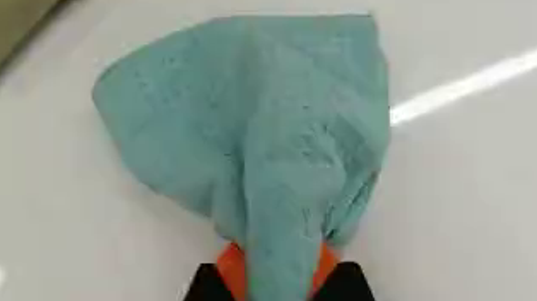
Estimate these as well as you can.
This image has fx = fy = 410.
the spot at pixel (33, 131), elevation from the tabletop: 0.0 cm
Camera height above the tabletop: 20.8 cm
